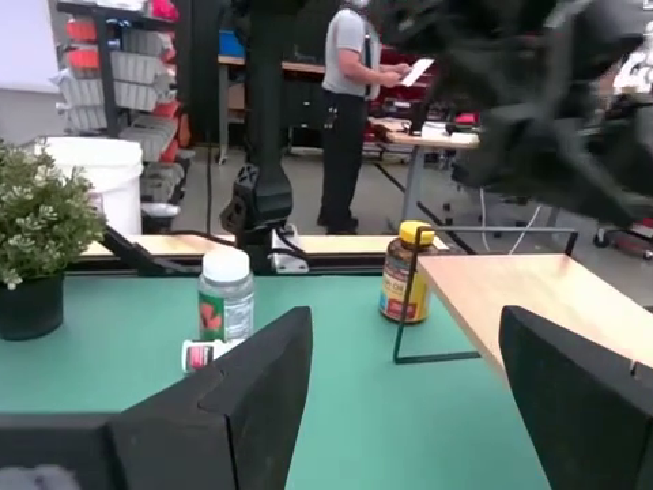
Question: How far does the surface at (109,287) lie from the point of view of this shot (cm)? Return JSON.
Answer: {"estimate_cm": 61.3}

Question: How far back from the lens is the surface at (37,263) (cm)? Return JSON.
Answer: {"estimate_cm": 45.4}

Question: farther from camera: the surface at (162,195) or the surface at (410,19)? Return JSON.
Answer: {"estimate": "surface at (162,195)"}

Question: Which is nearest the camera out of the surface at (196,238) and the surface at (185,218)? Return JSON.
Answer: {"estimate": "surface at (196,238)"}

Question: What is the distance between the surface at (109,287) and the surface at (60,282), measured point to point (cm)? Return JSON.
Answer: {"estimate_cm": 9.6}

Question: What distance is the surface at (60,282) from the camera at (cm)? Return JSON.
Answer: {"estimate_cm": 51.8}

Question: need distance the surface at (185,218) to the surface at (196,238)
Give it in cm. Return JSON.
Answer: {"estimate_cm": 215.2}

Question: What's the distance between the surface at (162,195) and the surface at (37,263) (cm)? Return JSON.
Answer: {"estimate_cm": 239.4}

